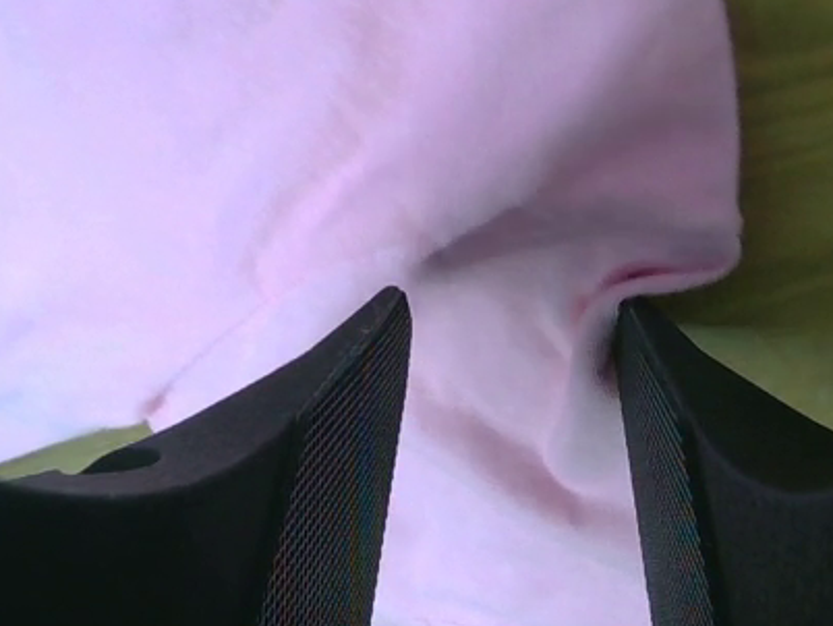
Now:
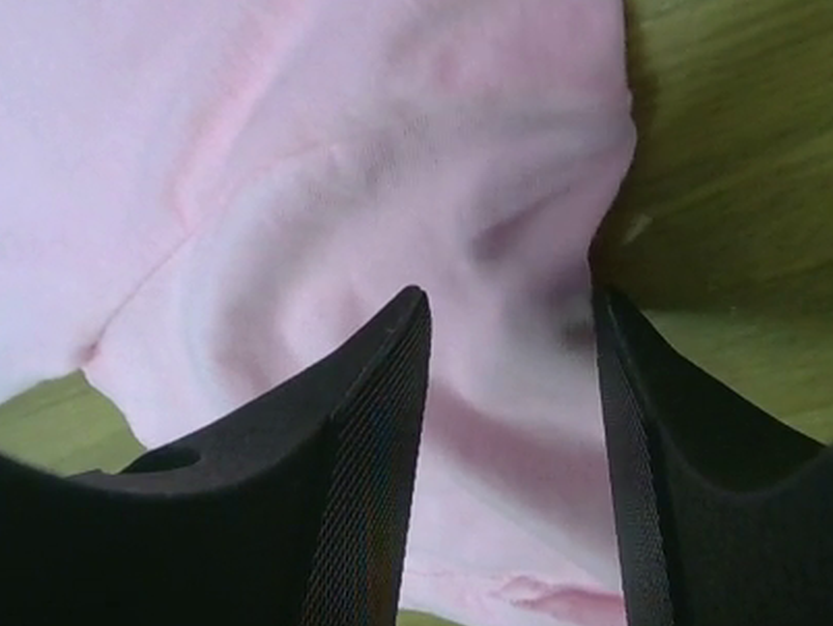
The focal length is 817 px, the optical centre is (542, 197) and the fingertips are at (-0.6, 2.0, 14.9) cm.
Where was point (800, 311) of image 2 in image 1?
out of view
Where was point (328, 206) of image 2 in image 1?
[422, 290]
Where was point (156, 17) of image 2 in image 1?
[241, 102]
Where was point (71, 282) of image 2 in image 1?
[141, 341]
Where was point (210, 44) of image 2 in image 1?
[296, 130]
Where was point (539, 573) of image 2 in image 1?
out of view
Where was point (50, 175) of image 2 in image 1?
[124, 241]
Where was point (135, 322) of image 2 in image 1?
[203, 379]
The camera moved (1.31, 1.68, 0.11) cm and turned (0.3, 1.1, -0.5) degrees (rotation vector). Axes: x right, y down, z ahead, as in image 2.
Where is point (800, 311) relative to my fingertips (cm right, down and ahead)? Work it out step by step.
Match in image 1: out of view, so can't triangulate
Depth by eye: about 13.7 cm
Right of the camera = (x - centre x) * depth / focal length = (800 - 542) * 13.7 / 817 = 4.3 cm
Down from the camera = (y - centre y) * depth / focal length = (311 - 197) * 13.7 / 817 = 1.9 cm
From the fingertips = (right, down, depth) - fingertips = (4.3, 1.9, 13.7) - (-0.6, 2.0, 14.9) = (4.9, -0.1, -1.2) cm
Would closing now pinch that exact spot? maybe
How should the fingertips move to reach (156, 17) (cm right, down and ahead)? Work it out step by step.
Match in image 1: (241, 102)
Lens distortion: small
With the camera's turn undone = (241, 102) rotated by (-0.3, -1.1, 0.5) degrees = (224, 103)
Parallax in y = 103 - 17 = 86 px
Pixels from centre = 103 - 197 = -94 px
Depth = (focal length * move down - pixels from centre * move ahead) / parallax = (817 * 1.68 - (-94) * 0.11) / 86 = (1372.56 - (-10.34)) / 86 = 1382.9 / 86 = 16.1 cm
Right of the camera = (x - centre x) * depth / focal length = (156 - 542) * 16.1 / 817 = -7.6 cm
Down from the camera = (y - centre y) * depth / focal length = (17 - 197) * 16.1 / 817 = -3.5 cm
From the fingertips = (right, down, depth) - fingertips = (-7.6, -3.5, 16.1) - (-0.6, 2.0, 14.9) = (-7.0, -5.5, 1.2) cm
Would closing now pinch that exact spot? no
